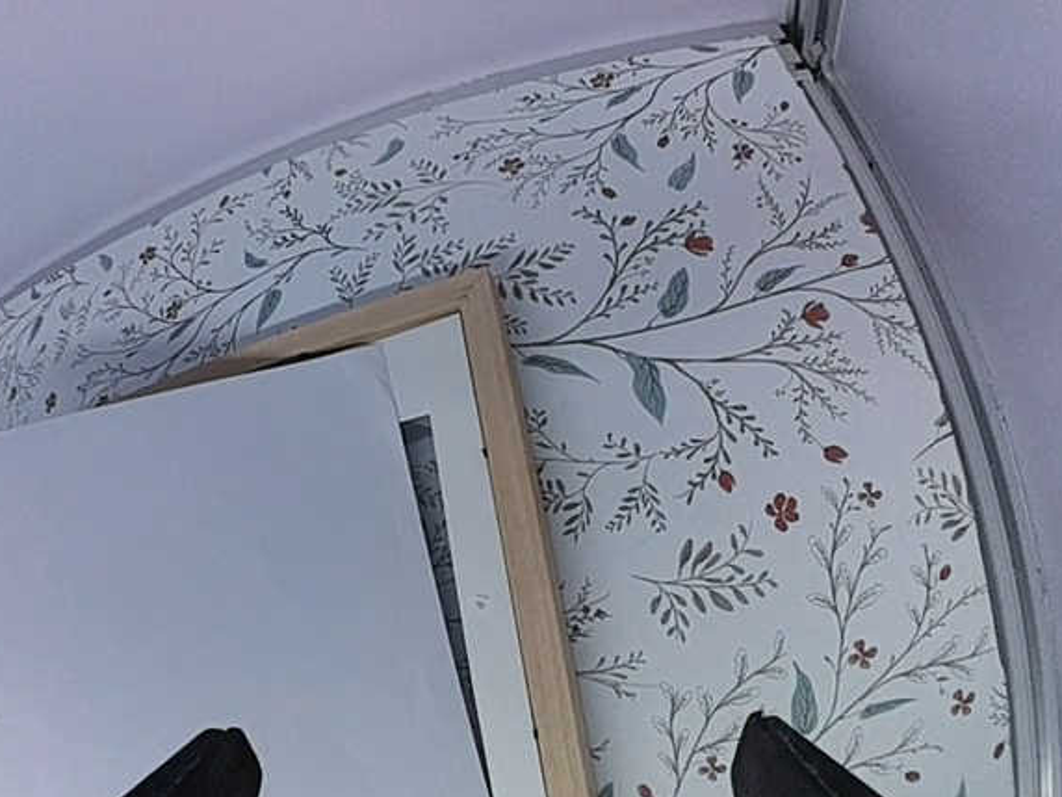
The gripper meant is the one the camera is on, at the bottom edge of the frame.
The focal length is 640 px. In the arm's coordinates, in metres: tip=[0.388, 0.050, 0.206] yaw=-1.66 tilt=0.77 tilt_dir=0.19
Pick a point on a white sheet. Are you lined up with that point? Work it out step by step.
White sheet: pixel (155, 571)
Where the gripper would land, going straight down: (605, 674)
Gap right in the picture ≈ -0.225 m
Gap up in the picture ≈ 0.050 m
Picture right, in the arm's axes = (cos(yaw), sin(yaw)) = (cos(-1.66), sin(-1.66)) = (-0.089, -0.996)
Picture up, in the arm's axes = (-sin(yaw), cos(yaw)) = (0.996, -0.089)
Move = gap right × picture right + gap up × picture up = -0.225 × (-0.089, -0.996) + 0.050 × (0.996, -0.089) = (0.070, 0.220) m
Goal = tip + move = (0.388, 0.050) + (0.070, 0.220) = (0.458, 0.270) m
Length of the move = √(0.070² + 0.220²) = 0.231 m
Lined up (within 0.02 m)? 0.231 ≥ 0.02, so no
